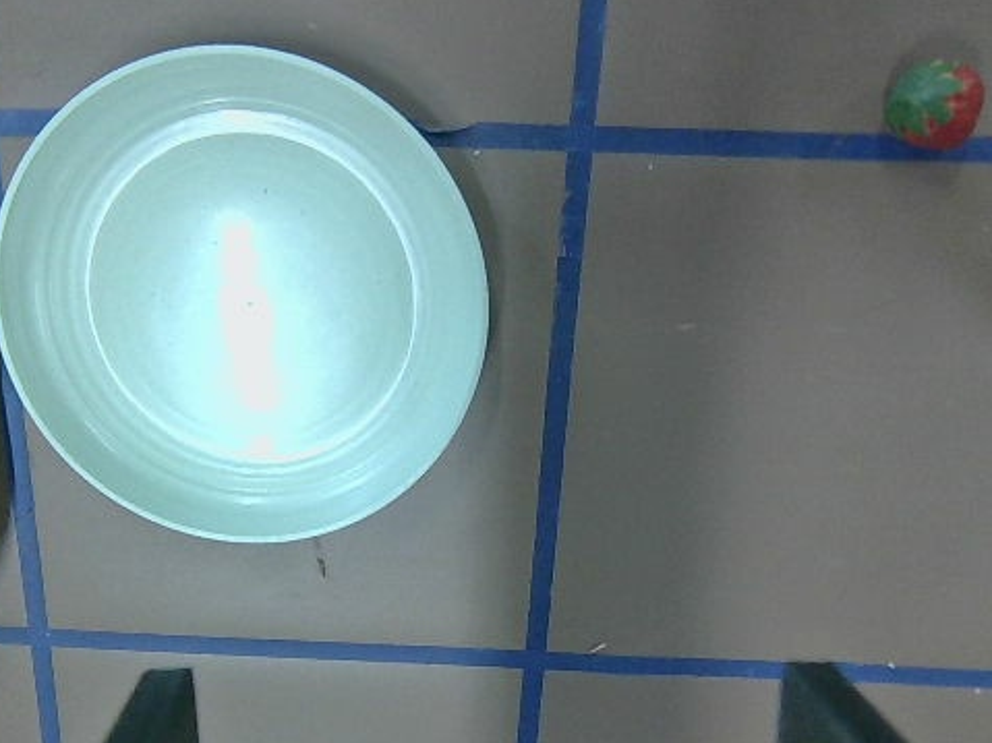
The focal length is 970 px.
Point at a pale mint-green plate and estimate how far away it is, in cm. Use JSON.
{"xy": [241, 280], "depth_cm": 39.6}
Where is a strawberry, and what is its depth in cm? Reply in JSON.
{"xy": [935, 100], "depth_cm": 34.2}
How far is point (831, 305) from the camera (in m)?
0.40
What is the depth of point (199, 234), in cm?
39.0
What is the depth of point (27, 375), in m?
0.39
